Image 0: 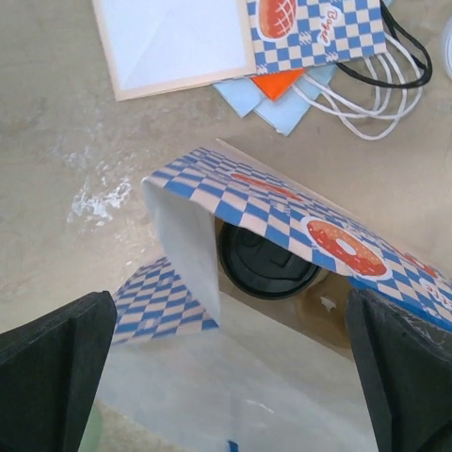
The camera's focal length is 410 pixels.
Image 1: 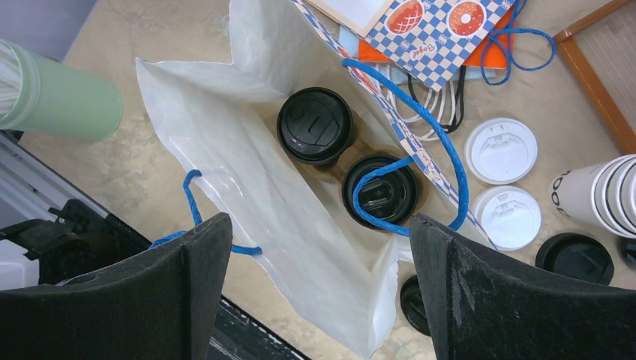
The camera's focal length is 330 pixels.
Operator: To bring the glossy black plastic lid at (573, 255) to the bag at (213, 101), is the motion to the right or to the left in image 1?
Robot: left
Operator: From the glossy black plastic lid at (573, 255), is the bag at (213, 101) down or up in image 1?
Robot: up
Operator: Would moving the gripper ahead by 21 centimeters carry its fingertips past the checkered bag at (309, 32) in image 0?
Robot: no
